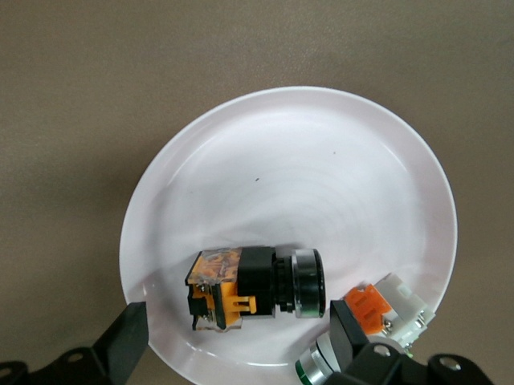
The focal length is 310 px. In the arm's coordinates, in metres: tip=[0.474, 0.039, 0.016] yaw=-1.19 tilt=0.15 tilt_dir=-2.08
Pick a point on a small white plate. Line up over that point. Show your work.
Small white plate: at (286, 168)
Spot straight below the gripper: (238, 306)
Error right in the image ≈ 0.029 m
Error up in the image ≈ 0.070 m
Image right, in the arm's axes = (cos(yaw), sin(yaw)) = (cos(-1.19), sin(-1.19)) = (0.372, -0.928)
Image up, in the arm's axes = (-sin(yaw), cos(yaw)) = (0.928, 0.372)
Move = error right × image right + error up × image up = 0.029 × (0.372, -0.928) + 0.070 × (0.928, 0.372) = (0.076, -0.001) m
Goal = tip + move = (0.474, 0.039) + (0.076, -0.001) = (0.550, 0.038) m
Distance to move = √(0.076² + (-0.001)²) = 0.076 m
Lined up already (within 0.02 m)? 0.076 ≥ 0.02, so no
